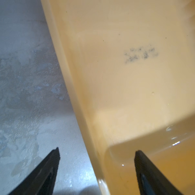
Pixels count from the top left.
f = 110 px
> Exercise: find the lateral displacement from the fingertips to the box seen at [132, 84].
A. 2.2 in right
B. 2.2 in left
A
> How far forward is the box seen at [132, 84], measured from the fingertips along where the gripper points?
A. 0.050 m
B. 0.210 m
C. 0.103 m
C
